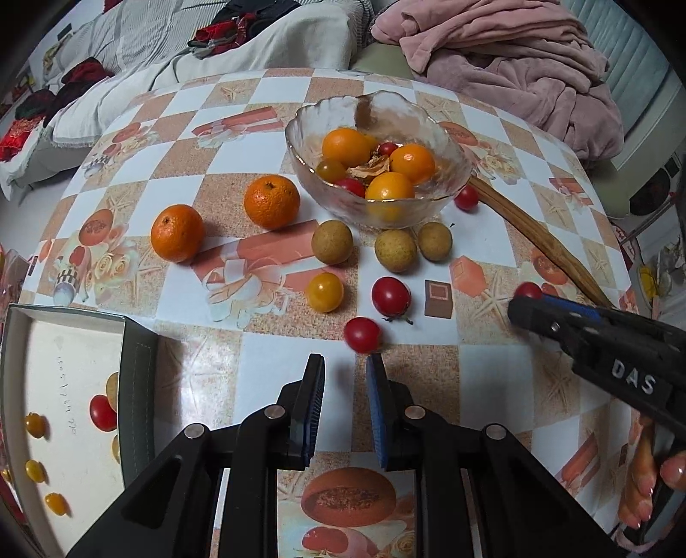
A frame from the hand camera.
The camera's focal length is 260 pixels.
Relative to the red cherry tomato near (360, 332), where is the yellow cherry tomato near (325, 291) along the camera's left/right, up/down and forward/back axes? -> 0.019 m left; 0.021 m up; 0.005 m forward
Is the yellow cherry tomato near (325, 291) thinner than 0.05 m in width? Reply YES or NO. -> YES
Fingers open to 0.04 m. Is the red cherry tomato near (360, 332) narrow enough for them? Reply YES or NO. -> YES
